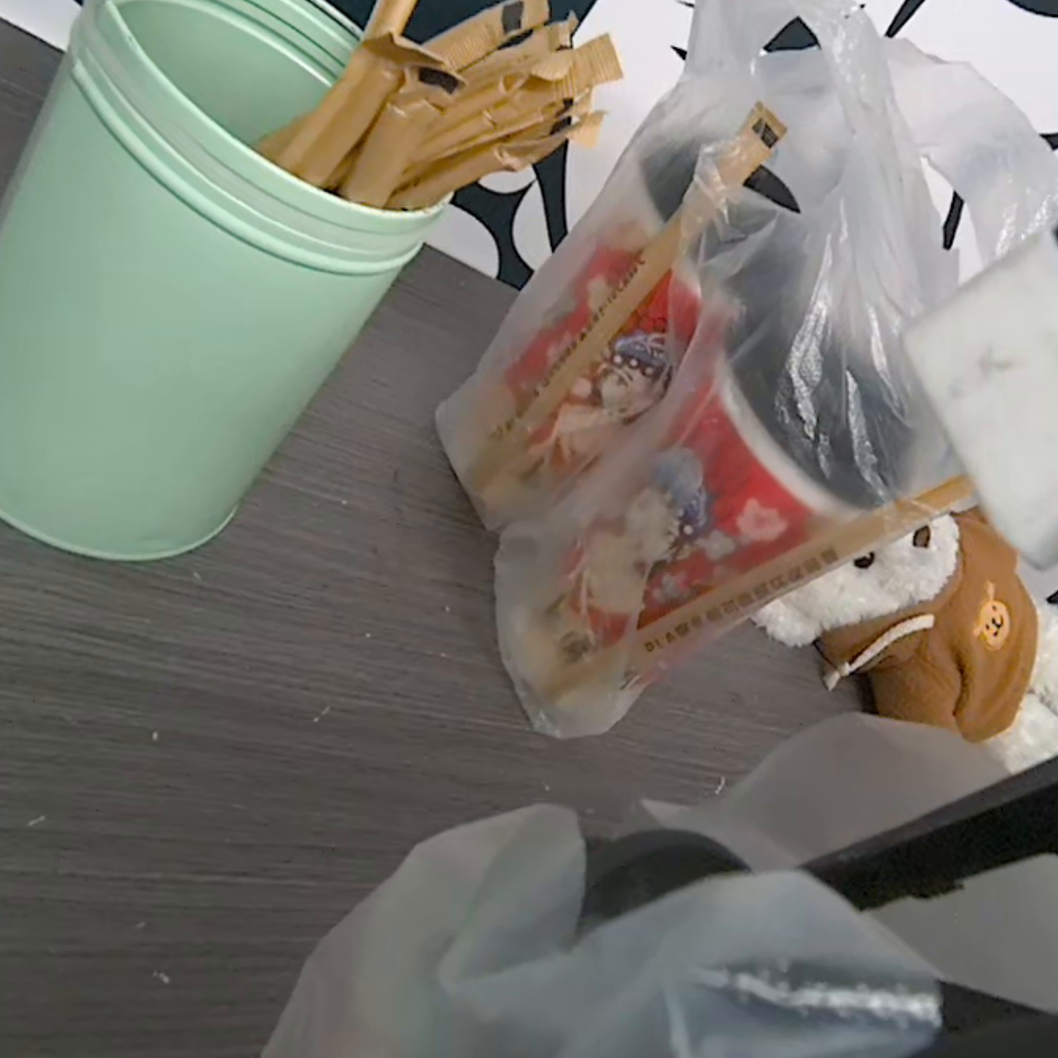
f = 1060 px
Toward the mint-green cup @ 173,282, the plastic carrier bag @ 782,459 must move in the image in this vertical direction: up.
The mint-green cup @ 173,282 sits, compared with the plastic carrier bag @ 782,459, to the left in the photo.
